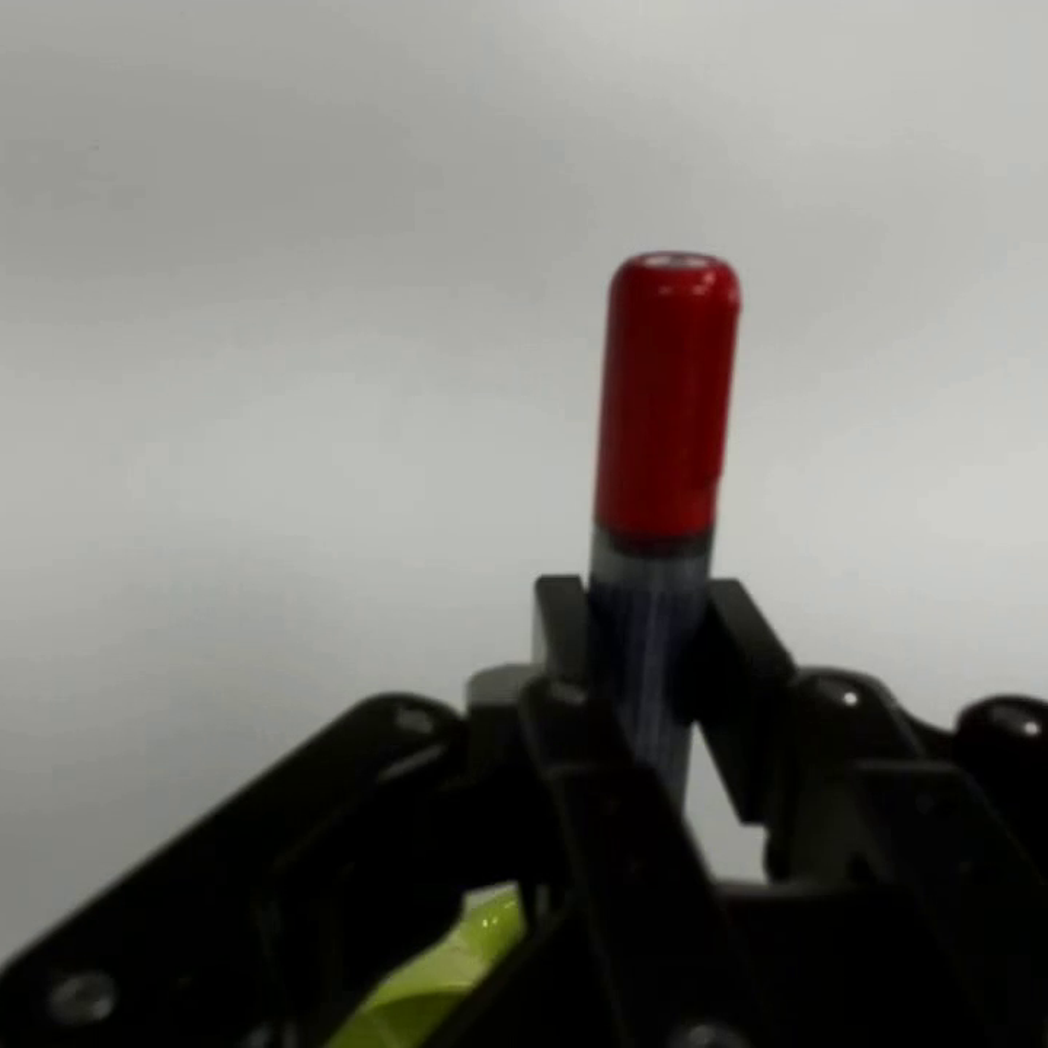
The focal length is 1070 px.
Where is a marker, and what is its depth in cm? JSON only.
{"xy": [671, 329], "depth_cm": 14.3}
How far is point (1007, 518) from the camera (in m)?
0.399
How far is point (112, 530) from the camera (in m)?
0.300
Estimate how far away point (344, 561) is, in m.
0.320
